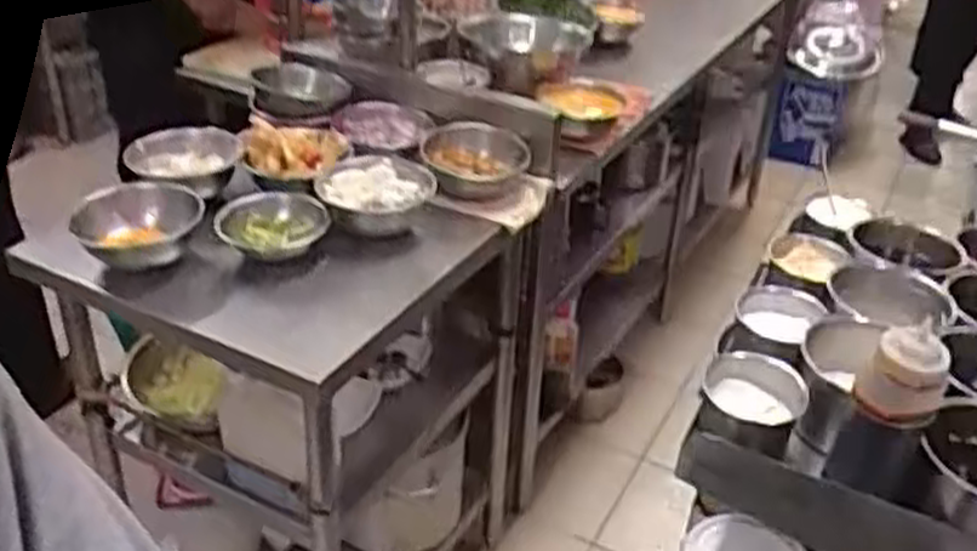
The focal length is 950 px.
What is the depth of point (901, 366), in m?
0.921
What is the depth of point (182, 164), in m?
1.450
